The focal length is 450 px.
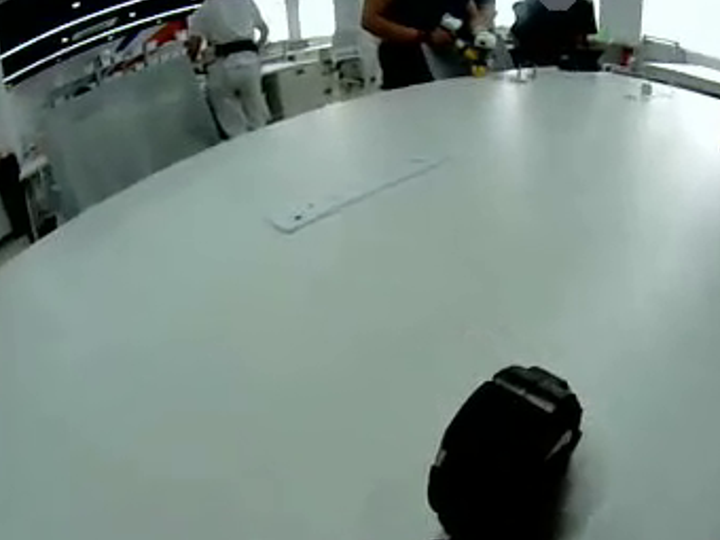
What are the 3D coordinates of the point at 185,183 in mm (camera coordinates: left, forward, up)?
(358, 857, 184)

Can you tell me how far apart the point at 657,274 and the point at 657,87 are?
1.615 metres

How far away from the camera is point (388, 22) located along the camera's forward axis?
4.932 feet

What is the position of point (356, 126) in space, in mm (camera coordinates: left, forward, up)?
(19, 987, 326)

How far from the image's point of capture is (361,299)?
40.6cm

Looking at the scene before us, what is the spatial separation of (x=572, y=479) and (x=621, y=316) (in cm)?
17.2

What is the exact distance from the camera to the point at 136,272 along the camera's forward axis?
1.822 feet

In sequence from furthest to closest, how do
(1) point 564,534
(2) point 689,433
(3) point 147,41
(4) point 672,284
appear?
(3) point 147,41, (4) point 672,284, (2) point 689,433, (1) point 564,534

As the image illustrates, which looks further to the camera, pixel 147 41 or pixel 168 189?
pixel 147 41

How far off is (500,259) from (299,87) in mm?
3364

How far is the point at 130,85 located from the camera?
1007mm

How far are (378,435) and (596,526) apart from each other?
0.147 m

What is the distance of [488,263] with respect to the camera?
1.389ft

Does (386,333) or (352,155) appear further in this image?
(352,155)

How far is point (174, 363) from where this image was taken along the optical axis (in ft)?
1.235

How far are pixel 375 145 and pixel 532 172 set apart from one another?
316 mm

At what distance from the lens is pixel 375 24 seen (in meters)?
1.529

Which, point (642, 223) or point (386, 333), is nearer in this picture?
point (386, 333)

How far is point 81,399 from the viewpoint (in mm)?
360

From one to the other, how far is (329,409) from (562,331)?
0.190m

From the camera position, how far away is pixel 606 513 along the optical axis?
19.2cm

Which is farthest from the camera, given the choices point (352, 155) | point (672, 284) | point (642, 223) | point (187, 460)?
point (352, 155)

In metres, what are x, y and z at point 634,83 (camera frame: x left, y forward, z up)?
(-1.075, 1.529, 0.854)
